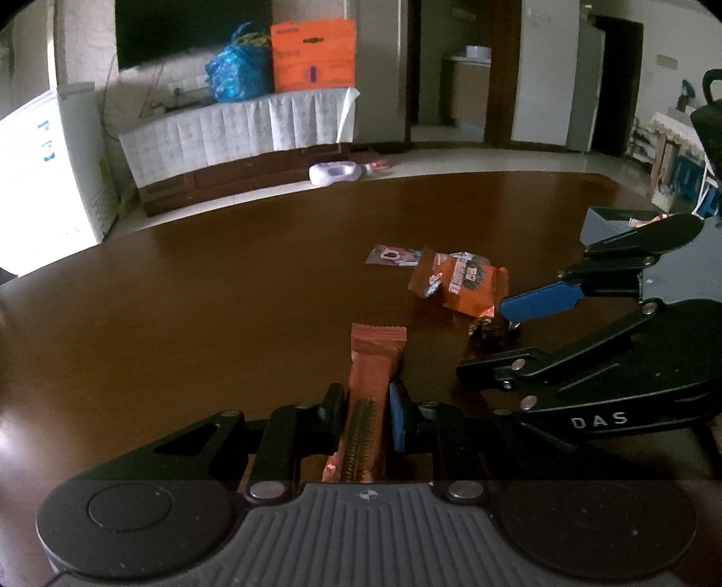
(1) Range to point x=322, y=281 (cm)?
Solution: 25.8 centimeters
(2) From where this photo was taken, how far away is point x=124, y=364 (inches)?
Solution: 7.5 inches
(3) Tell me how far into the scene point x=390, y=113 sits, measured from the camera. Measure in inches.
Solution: 79.2 inches
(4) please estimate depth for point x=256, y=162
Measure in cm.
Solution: 158.2 centimeters
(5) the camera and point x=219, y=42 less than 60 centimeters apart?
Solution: No
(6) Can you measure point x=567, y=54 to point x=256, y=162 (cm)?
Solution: 298.2 centimeters
